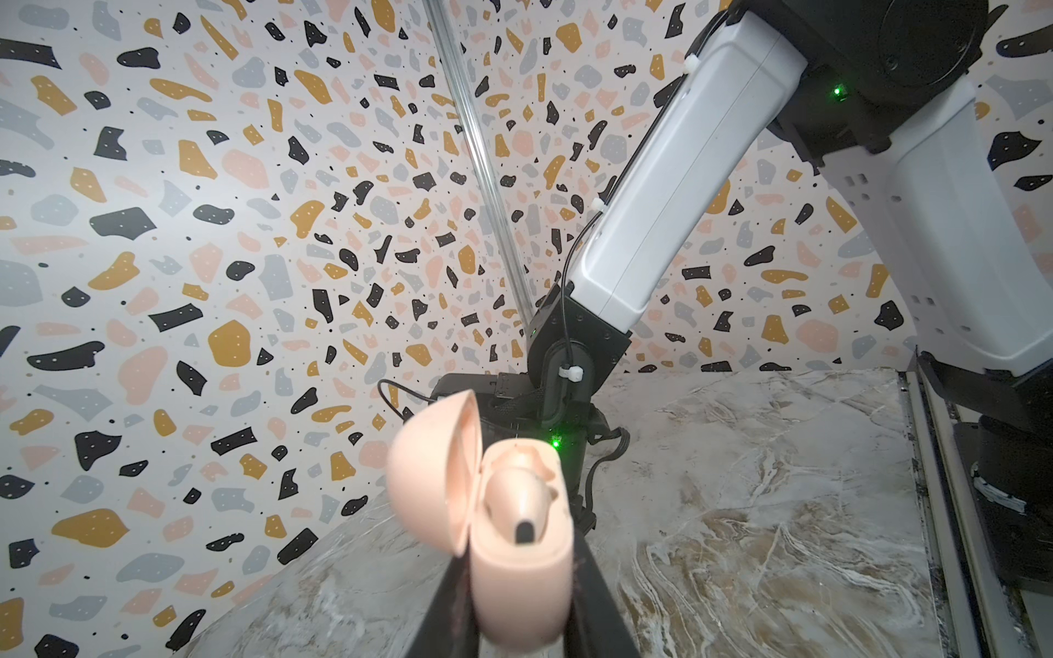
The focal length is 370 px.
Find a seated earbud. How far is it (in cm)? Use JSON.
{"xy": [521, 508], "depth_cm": 7.0}
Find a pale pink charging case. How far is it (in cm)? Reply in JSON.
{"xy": [440, 469], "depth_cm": 7.2}
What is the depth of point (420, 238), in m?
0.81
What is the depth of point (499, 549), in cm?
6.7
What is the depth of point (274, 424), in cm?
60.2
